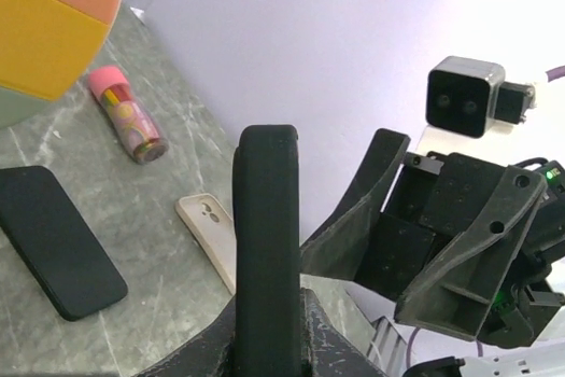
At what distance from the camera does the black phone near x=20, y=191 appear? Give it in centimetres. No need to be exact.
40
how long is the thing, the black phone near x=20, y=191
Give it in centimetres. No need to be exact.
15
